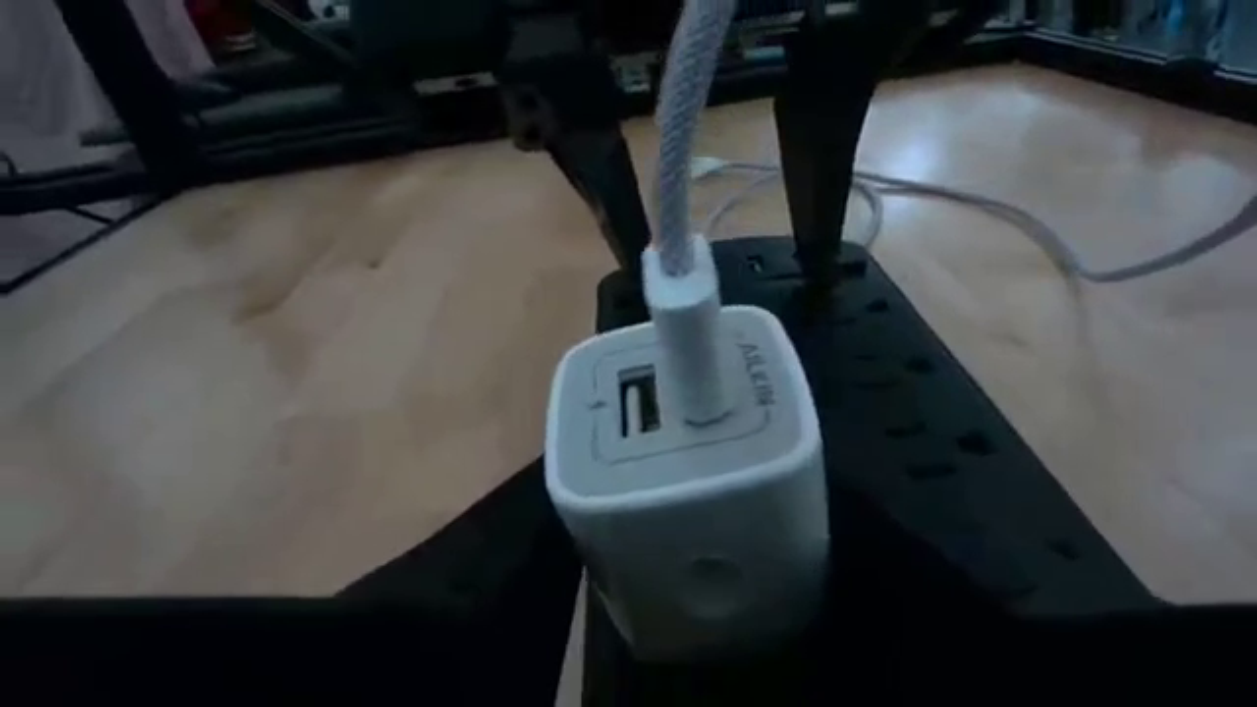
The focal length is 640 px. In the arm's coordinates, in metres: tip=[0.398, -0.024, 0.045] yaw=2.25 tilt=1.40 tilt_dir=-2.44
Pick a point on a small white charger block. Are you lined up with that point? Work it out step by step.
Small white charger block: at (692, 503)
Spot straight below the gripper: (716, 655)
Gap right in the image ≈ -0.001 m
Gap up in the image ≈ -0.033 m (measured parallel to the ground, though from here the point appears above the landing spot)
Image right, in the arm's axes = (cos(yaw), sin(yaw)) = (cos(2.25), sin(2.25)) = (-0.628, 0.778)
Image up, in the arm's axes = (-sin(yaw), cos(yaw)) = (-0.778, -0.628)
Move = gap right · image right + gap up · image up = -0.001 · (-0.628, 0.778) + (-0.033) · (-0.778, -0.628) = (0.026, 0.020) m
Target = tip + move = (0.398, -0.024) + (0.026, 0.020) = (0.424, -0.004) m
Distance to move = √(0.026² + 0.020²) = 0.033 m
Lined up (within 0.02 m)? 0.033 ≥ 0.02, so no
